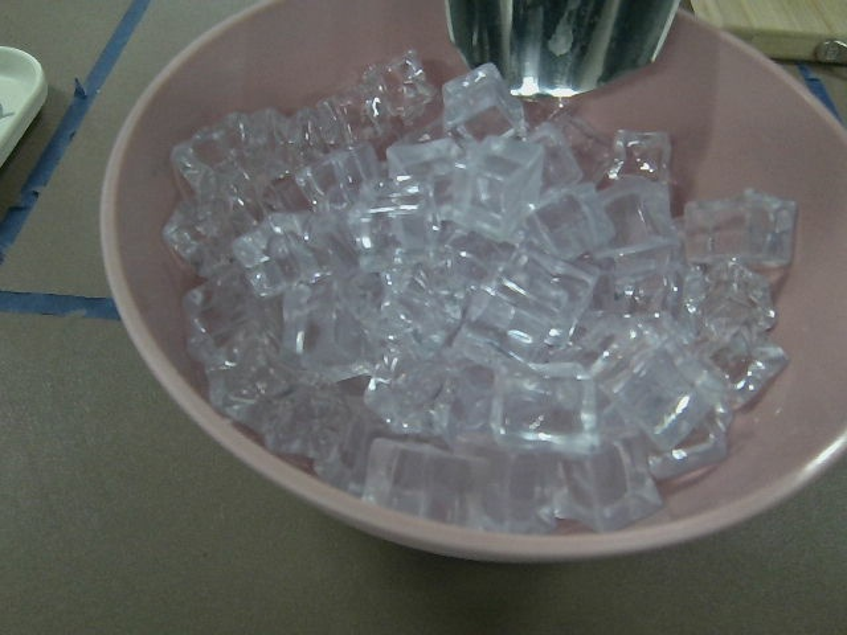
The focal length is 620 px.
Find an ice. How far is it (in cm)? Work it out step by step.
Pixel: (748, 228)
Opposite edges: (737, 260), (741, 195)
Apparent size = √((741 − 737)² + (260 − 195)²) = 65 px
Actual size ≈ 2.1 cm
Depth = focal length × actual size / apparent size = 620 × 2.1 / 65 = 20.0 cm
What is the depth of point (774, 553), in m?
0.21
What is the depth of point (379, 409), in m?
0.17
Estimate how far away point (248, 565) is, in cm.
19.5
